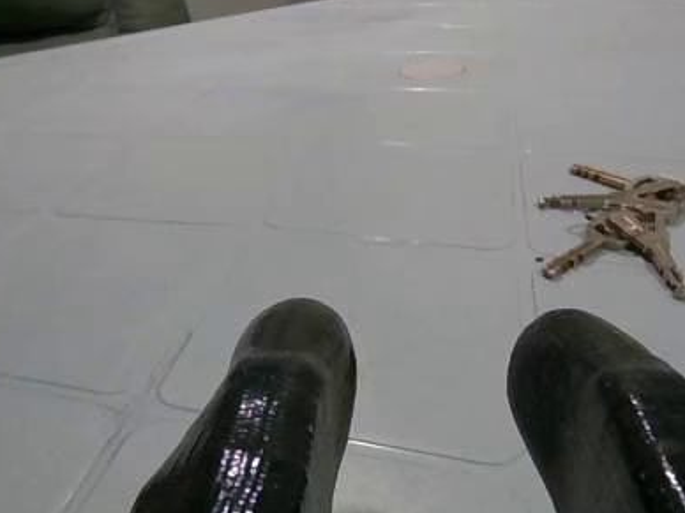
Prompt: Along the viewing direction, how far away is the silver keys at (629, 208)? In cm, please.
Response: 28.1 centimeters

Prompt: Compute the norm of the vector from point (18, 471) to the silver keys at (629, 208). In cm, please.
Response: 23.0 centimeters

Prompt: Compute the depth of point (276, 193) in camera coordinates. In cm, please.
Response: 34.6 centimeters

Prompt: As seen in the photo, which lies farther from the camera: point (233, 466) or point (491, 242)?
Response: point (491, 242)

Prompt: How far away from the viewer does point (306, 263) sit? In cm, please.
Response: 27.8 centimeters

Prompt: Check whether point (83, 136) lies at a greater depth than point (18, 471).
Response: yes

